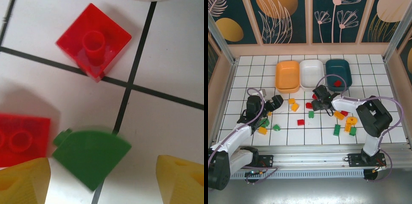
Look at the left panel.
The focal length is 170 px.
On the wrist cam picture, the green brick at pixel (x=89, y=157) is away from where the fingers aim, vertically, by 1.0cm up.
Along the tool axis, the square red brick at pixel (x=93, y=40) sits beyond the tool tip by 3.7cm.
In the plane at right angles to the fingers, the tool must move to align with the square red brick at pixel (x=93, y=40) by 0.5cm to the left and 6.2cm up.
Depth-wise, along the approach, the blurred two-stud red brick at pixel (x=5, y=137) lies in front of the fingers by 1.1cm.
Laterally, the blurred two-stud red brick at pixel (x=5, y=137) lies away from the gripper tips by 5.7cm to the left.
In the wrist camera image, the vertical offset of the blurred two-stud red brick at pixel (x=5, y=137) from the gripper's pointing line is 1.0cm up.
